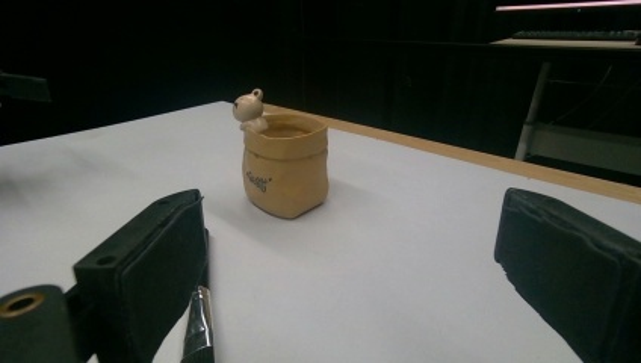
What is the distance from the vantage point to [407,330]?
19.2 centimetres

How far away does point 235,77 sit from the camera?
48.44 inches

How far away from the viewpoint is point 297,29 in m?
1.474

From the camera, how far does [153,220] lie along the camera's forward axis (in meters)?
0.073

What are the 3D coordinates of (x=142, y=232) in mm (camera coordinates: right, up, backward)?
(-37, -11, -68)

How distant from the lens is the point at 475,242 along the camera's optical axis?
267 millimetres

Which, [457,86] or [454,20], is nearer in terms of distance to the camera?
[454,20]

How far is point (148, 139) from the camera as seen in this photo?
0.499 metres

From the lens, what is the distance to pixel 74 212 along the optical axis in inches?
12.26

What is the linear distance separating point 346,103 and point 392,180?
1346mm

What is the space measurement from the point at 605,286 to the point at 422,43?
122.4 centimetres

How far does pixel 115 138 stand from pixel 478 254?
0.520 meters

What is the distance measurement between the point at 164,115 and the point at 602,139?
164.0cm

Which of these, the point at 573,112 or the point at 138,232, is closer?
the point at 138,232

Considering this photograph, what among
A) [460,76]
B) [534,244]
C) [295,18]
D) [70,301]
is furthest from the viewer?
[460,76]

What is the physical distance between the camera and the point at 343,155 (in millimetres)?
437

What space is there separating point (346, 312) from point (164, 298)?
0.154m

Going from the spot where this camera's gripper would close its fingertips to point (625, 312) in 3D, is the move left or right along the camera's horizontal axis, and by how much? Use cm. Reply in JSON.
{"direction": "right", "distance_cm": 4.6}

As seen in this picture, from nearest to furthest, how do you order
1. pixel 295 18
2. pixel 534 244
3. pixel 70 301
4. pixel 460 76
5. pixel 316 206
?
pixel 70 301
pixel 534 244
pixel 316 206
pixel 295 18
pixel 460 76

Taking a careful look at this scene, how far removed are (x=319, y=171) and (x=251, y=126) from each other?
2.80 inches

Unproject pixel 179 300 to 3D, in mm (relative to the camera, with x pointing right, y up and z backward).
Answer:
(-33, -28, -76)

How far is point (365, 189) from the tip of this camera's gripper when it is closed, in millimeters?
240

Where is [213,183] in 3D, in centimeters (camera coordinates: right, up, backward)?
(-11.7, -0.3, -36.4)

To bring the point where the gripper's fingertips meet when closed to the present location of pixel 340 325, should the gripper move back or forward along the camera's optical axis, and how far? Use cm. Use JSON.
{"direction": "forward", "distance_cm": 8.3}

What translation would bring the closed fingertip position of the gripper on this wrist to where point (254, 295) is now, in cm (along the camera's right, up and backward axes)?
(-5.2, -6.9, -10.5)

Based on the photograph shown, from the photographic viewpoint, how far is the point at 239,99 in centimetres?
28.4

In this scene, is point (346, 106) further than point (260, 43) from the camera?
Yes
